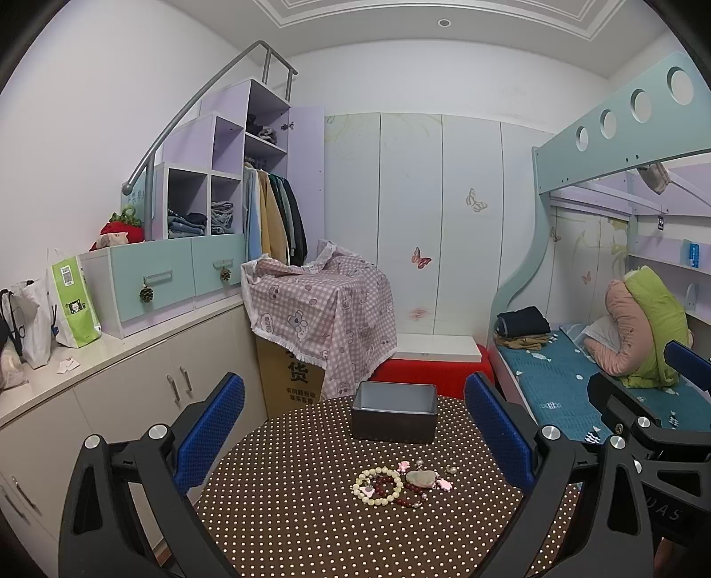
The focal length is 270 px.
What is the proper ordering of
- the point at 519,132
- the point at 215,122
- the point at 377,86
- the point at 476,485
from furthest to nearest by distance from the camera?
1. the point at 377,86
2. the point at 519,132
3. the point at 215,122
4. the point at 476,485

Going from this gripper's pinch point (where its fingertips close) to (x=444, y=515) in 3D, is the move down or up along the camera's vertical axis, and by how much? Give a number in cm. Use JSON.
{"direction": "down", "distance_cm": 25.6}

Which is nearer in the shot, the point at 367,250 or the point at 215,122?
the point at 215,122

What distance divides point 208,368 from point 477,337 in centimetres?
161.4

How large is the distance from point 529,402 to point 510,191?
127.1 cm

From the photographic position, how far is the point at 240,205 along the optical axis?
1.260 meters

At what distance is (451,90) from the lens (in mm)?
1405

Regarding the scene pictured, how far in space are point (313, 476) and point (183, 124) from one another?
1.522 meters

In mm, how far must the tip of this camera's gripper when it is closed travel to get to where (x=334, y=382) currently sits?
949

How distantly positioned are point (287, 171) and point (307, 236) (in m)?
0.479

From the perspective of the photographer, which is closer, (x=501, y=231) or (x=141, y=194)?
(x=141, y=194)

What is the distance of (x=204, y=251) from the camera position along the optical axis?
3.355 ft

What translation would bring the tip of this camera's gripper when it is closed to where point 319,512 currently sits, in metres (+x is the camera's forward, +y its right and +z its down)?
(0.153, -0.050, 0.252)

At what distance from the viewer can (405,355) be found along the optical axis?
60.78 inches

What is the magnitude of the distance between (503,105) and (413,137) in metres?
0.725

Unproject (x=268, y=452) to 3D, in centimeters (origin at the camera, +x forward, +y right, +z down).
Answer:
(39.7, -14.9, 26.1)

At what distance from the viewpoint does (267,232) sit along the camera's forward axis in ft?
4.403

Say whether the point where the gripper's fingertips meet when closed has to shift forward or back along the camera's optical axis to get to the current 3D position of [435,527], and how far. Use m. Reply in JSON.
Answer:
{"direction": "forward", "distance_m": 0.119}

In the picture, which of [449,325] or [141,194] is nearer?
[141,194]

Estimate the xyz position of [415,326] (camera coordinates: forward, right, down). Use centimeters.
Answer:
(182.3, 39.9, 19.2)

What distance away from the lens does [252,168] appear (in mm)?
1275

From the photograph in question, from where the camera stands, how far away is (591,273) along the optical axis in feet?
4.639

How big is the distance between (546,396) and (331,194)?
5.570 ft

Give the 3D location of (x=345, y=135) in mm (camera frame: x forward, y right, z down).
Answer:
(1636, -71, -1098)

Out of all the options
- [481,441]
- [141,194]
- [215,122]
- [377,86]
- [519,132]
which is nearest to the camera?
[481,441]

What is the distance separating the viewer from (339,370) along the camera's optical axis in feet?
3.440

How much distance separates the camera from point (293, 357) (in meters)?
1.213
